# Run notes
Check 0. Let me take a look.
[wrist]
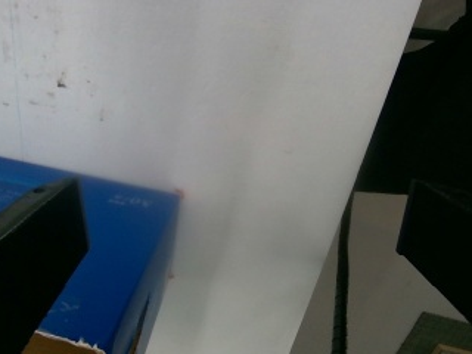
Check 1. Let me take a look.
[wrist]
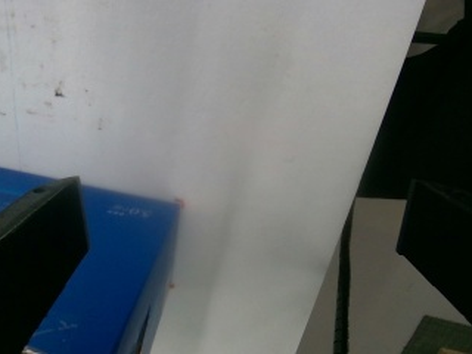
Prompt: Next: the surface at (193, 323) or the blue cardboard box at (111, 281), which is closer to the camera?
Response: the blue cardboard box at (111, 281)

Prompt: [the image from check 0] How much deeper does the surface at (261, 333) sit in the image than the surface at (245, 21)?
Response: ~115 mm

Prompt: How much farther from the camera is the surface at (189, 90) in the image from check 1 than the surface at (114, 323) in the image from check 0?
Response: 90 mm

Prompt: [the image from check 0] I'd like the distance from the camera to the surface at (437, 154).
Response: ~389 mm

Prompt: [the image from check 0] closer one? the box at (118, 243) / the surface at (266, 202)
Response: the box at (118, 243)

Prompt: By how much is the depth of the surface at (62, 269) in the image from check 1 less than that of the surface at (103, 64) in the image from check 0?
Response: 167 mm

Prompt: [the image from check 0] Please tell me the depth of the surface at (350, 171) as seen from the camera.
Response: ~276 mm

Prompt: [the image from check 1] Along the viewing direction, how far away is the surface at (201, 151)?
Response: ~267 mm

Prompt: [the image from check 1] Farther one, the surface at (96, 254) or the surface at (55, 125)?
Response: the surface at (55, 125)

